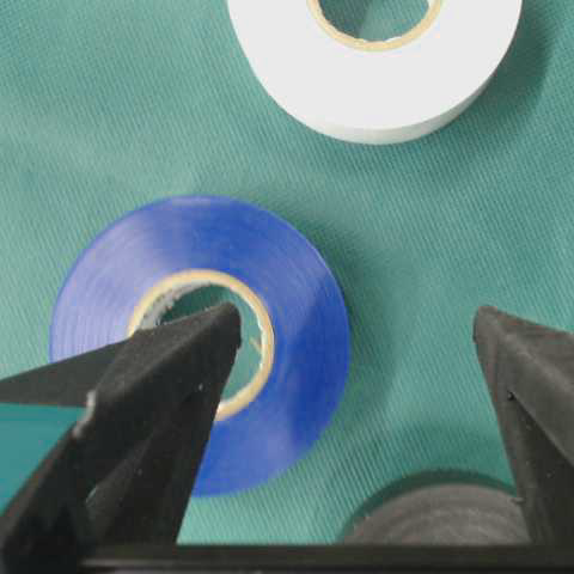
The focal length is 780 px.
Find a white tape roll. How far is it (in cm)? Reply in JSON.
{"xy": [391, 90], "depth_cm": 19.7}
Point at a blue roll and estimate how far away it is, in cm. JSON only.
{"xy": [171, 248], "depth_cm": 19.4}
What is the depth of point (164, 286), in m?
0.193
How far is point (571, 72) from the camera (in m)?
0.217
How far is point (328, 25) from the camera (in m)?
0.197
